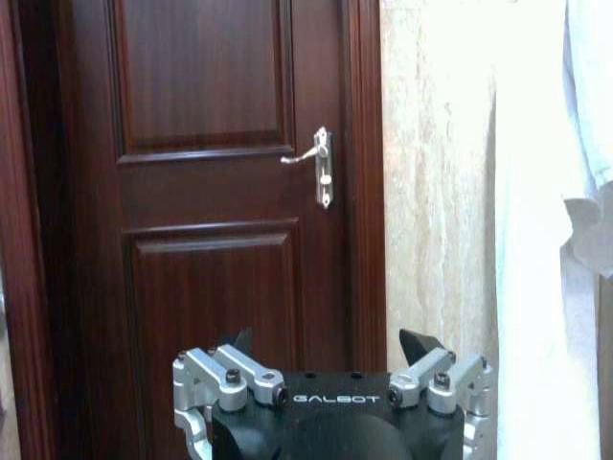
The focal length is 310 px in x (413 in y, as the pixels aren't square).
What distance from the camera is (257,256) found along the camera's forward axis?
79.3 cm

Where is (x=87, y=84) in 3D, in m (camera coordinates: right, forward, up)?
(-0.544, 0.755, 0.268)

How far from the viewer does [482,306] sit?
0.704 m

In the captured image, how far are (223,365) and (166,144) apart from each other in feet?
2.391

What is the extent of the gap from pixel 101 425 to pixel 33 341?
0.248 meters

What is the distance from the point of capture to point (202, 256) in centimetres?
79.0

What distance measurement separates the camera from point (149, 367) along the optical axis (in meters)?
0.804

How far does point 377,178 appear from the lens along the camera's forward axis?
0.669m

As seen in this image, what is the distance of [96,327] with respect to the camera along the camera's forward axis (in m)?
0.791

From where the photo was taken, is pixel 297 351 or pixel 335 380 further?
pixel 297 351

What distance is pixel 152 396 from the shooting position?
2.654 feet

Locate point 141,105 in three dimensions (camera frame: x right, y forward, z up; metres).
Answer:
(-0.418, 0.764, 0.232)

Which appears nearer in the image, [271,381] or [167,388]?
[271,381]

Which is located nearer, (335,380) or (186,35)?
(335,380)

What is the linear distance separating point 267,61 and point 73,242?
586mm

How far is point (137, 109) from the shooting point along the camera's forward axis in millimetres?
764

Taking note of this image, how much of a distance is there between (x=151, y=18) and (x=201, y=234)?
0.407 metres

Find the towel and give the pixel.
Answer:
(547, 287)
